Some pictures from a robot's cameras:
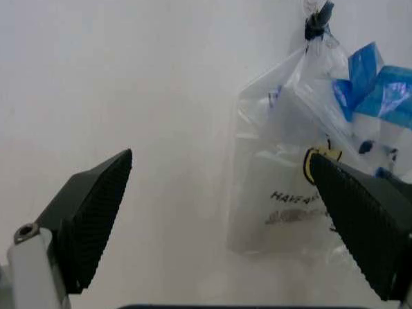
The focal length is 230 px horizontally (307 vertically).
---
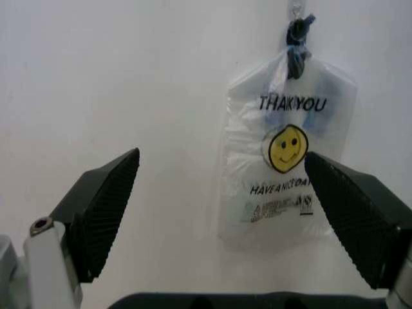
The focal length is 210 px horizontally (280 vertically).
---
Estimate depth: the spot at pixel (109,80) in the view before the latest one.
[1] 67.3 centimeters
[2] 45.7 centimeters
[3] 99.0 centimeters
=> [2] 45.7 centimeters
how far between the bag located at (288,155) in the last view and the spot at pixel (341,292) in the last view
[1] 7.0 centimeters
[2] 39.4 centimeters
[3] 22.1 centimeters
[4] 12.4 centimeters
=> [2] 39.4 centimeters
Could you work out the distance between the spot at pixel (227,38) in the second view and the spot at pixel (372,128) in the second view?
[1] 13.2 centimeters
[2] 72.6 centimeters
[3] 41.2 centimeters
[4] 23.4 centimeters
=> [3] 41.2 centimeters
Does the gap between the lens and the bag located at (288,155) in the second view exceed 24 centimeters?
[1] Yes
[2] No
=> [1] Yes
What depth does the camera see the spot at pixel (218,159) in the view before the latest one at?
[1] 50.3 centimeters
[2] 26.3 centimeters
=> [1] 50.3 centimeters
